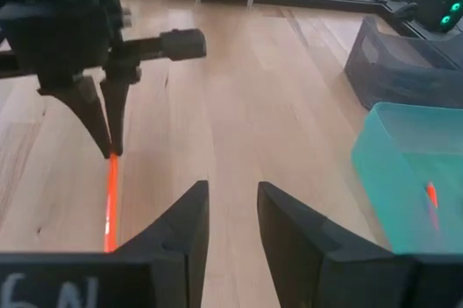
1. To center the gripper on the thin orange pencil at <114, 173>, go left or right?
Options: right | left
left
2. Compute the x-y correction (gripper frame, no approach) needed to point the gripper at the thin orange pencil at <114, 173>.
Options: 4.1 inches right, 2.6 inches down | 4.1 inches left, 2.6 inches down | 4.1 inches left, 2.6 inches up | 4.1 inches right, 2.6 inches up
4.1 inches left, 2.6 inches down
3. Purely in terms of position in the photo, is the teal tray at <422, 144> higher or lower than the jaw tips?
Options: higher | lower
higher
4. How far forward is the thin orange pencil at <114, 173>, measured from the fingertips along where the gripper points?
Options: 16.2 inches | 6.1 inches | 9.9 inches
6.1 inches
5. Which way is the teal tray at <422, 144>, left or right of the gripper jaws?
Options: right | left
right
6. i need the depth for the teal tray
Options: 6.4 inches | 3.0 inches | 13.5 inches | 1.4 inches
13.5 inches
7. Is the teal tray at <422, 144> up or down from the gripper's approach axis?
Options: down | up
down
